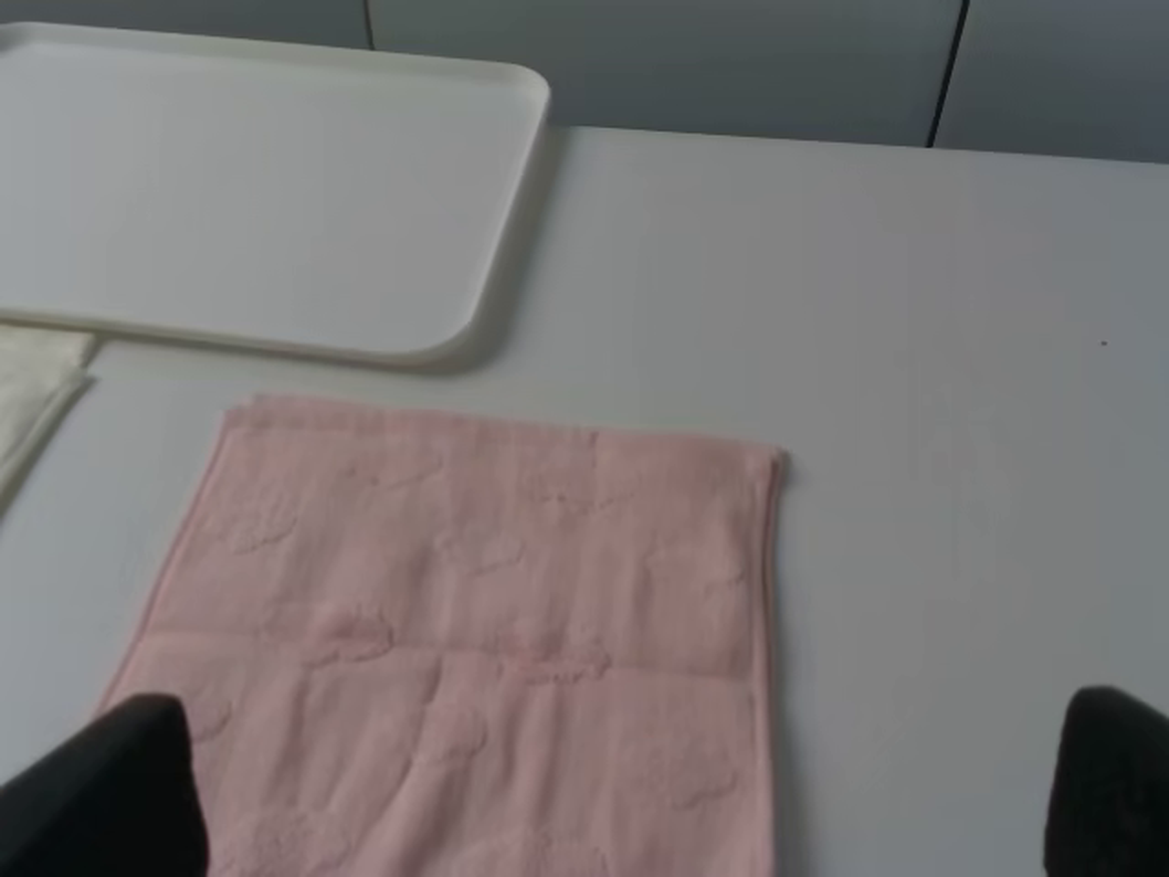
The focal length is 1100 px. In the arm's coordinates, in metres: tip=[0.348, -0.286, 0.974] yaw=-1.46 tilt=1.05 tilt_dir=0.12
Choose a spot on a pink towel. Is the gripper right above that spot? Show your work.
Pink towel: at (461, 647)
Spot straight below the gripper: below the image
Error right in the image ≈ -0.058 m
Error up in the image ≈ 0.146 m
Image right, in the arm's axes = (cos(yaw), sin(yaw)) = (cos(-1.46), sin(-1.46)) = (0.111, -0.994)
Image up, in the arm's axes = (-sin(yaw), cos(yaw)) = (0.994, 0.111)
Move = error right * image right + error up * image up = -0.058 * (0.111, -0.994) + 0.146 * (0.994, 0.111) = (0.139, 0.074) m
New position = tip + move = (0.348, -0.286) + (0.139, 0.074) = (0.487, -0.212) m
Length of the move = sqrt(0.139^2 + 0.074^2) = 0.157 m
Lined up (within 0.02 m)? 0.157 >= 0.02, so no
